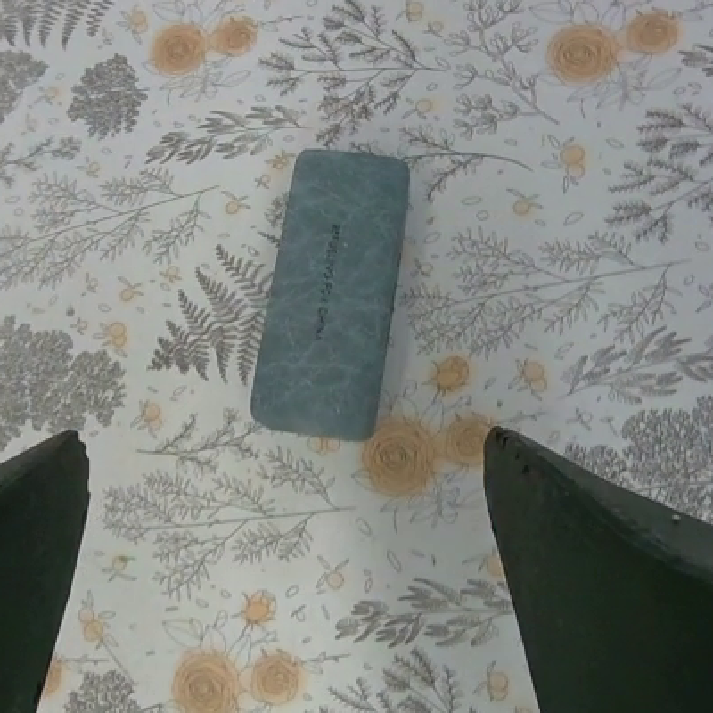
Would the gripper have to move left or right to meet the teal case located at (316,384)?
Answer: Right.
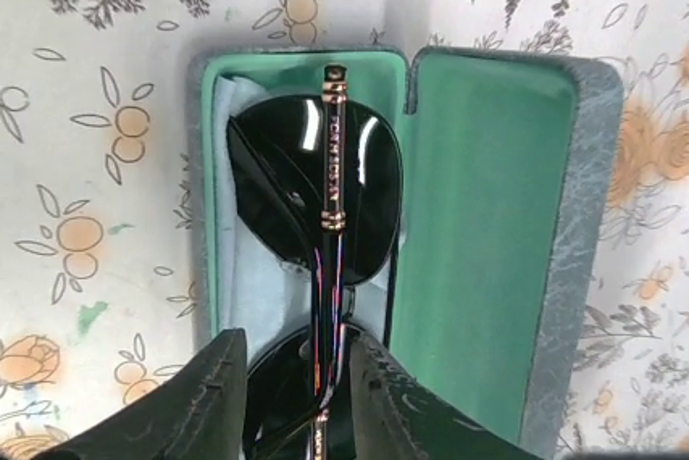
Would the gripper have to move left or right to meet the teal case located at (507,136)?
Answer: Right.
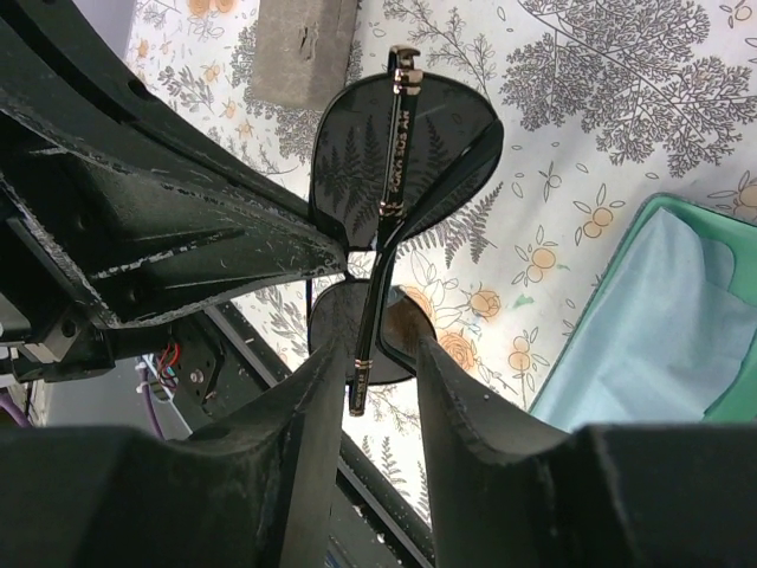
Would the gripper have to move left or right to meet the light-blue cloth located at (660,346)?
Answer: Right.
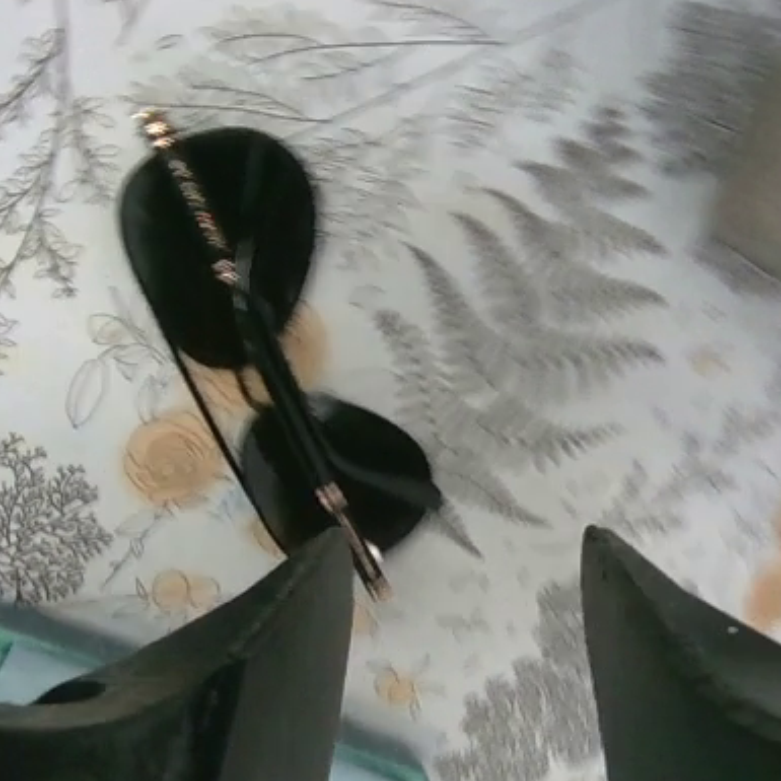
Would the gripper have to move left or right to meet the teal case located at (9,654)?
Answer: Left.
